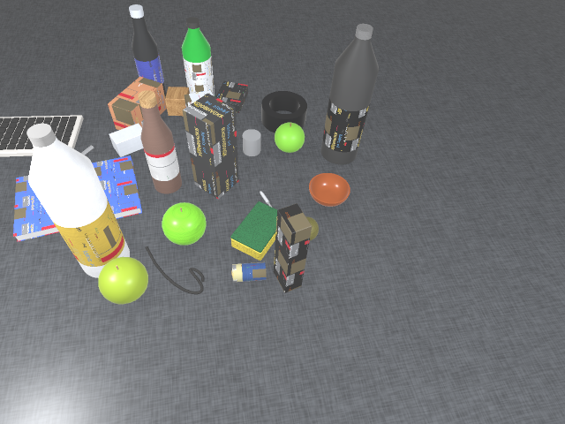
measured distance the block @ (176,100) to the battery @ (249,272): 51.5 centimeters
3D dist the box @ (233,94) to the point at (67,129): 41.2 centimeters
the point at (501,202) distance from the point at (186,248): 69.8 centimeters
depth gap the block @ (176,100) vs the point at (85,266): 28.9 centimeters
